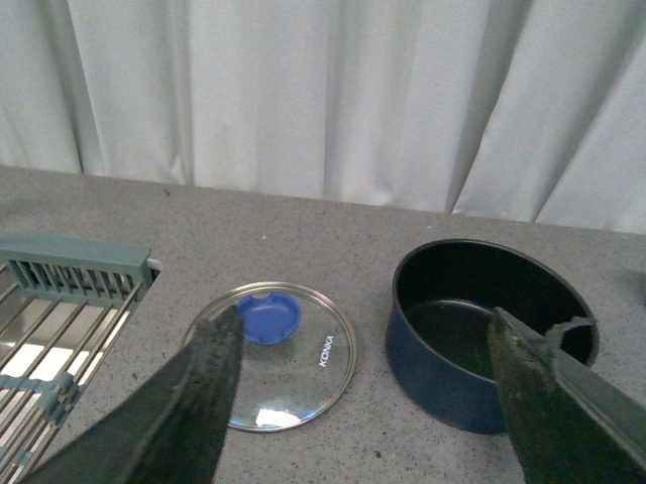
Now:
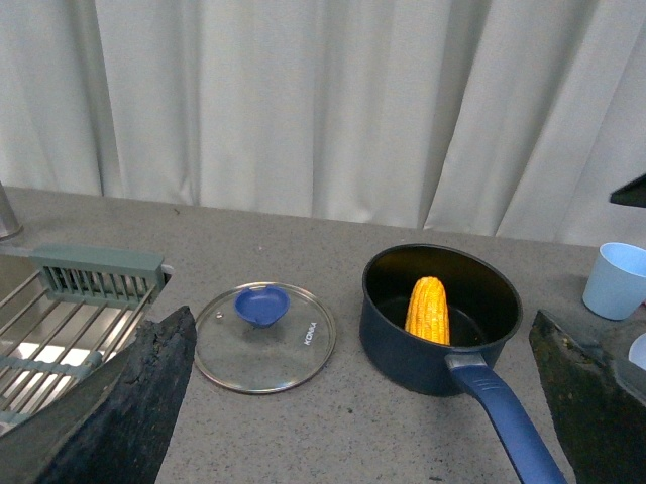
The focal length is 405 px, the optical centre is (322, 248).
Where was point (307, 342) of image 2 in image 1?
[323, 363]
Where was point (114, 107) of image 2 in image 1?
[87, 68]
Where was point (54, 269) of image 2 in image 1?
[22, 263]
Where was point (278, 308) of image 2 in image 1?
[287, 321]
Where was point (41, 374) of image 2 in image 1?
[6, 391]
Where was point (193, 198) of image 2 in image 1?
[185, 176]
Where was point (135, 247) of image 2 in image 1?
[118, 237]
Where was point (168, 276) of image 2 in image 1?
[155, 272]
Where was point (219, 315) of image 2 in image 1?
hidden
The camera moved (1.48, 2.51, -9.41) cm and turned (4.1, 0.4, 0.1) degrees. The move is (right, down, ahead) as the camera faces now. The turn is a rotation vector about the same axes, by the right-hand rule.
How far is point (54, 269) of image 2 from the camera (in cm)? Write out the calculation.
Match in image 1: (22, 263)
Lens distortion: small
Corrected for the turn = (22, 263) rotated by (-4.1, -0.4, -0.1) degrees = (16, 293)
Parallax in x = 16 - 54 = -38 px
Pixels from centre = 16 - 322 = -306 px
Depth = (focal length * move right - pixels from centre * move ahead) / parallax = (405 * 1.48 - (-306) * (-9.41)) / (-38) = (599.4 - 2879.46) / (-38) = -2280.06 / (-38) = 60.0 cm
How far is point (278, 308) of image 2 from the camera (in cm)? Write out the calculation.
Match in image 1: (287, 321)
Lens distortion: small
Corrected for the turn = (287, 321) rotated by (-4.1, -0.4, -0.1) degrees = (284, 351)
Parallax in y = 351 - 308 = 43 px
Pixels from centre = 351 - 248 = 103 px
Depth = (focal length * move down - pixels from centre * move ahead) / parallax = (405 * 2.51 - 103 * (-9.41)) / 43 = (1016.55 - (-969.23)) / 43 = 1985.78 / 43 = 46.2 cm
